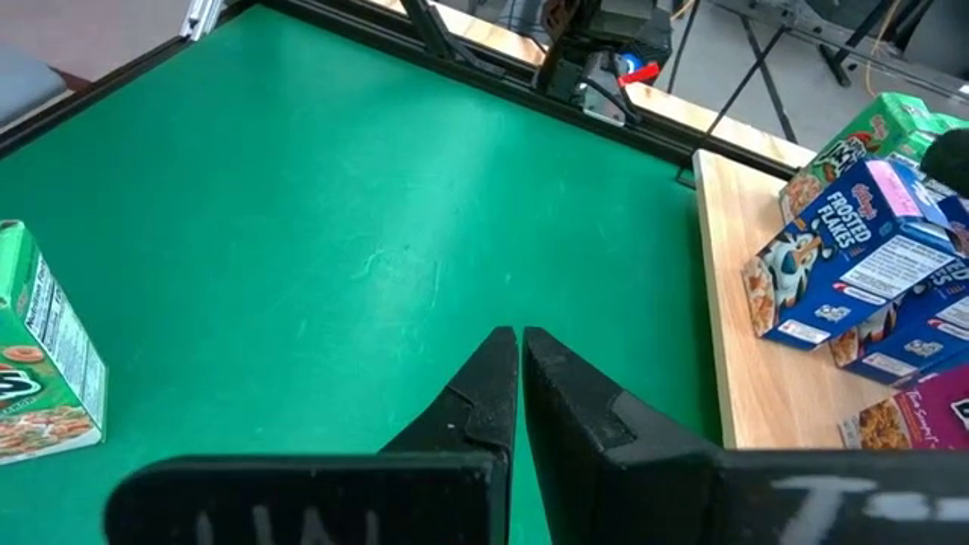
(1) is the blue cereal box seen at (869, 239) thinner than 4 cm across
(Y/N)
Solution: N
